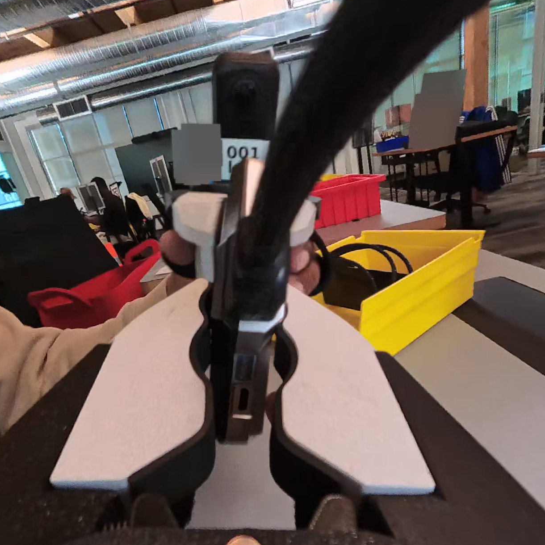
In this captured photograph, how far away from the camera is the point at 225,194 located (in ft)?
0.696

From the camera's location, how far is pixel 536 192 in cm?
436.9

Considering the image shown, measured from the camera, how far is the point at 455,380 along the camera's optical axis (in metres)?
0.399

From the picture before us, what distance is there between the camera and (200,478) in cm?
7.0

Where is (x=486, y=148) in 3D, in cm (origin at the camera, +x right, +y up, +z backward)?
(188.2, 107.0, -352.4)

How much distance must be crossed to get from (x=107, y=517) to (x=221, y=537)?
0.068 feet

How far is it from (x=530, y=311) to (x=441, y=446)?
1.791ft

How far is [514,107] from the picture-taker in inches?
216.12

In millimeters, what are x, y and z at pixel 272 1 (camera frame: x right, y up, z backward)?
(-50, 3643, -5347)

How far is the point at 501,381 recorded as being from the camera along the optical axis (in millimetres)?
387

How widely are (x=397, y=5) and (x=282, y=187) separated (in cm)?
2.9

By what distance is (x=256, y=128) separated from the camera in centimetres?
26.3

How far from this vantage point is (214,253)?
0.464ft

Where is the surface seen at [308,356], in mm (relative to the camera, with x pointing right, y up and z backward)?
(9, -22, -91)

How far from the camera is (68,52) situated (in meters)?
4.903

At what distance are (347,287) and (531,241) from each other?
2.938 m
